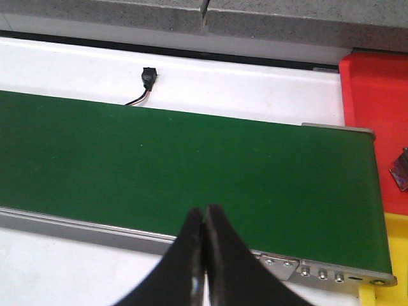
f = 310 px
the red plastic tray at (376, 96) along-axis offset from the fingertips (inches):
14.3
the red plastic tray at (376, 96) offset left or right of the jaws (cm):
right by 25.1
